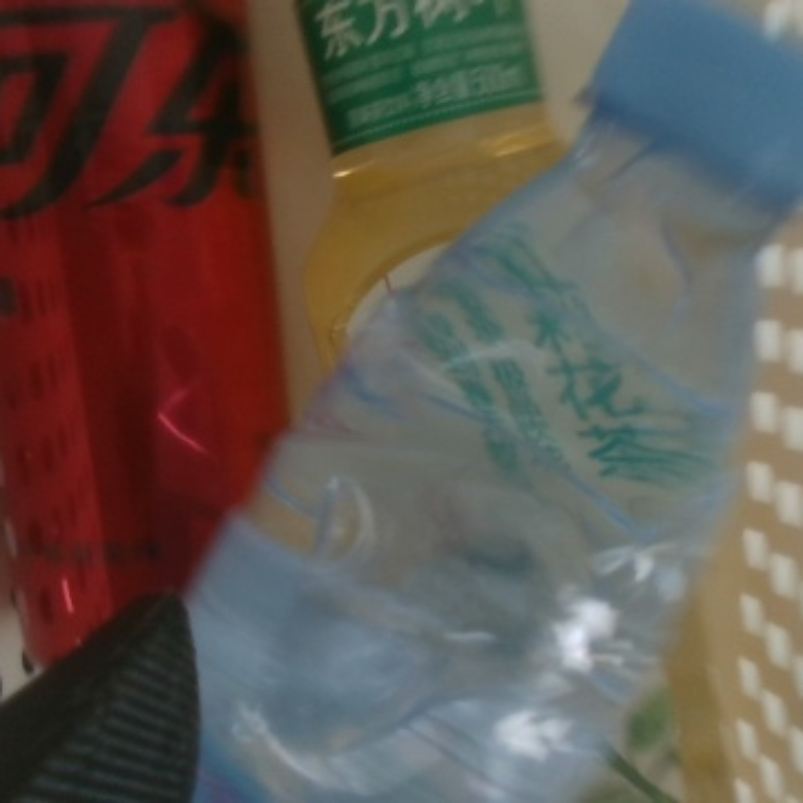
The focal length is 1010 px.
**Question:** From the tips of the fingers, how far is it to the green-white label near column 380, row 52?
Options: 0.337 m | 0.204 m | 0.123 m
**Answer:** 0.123 m

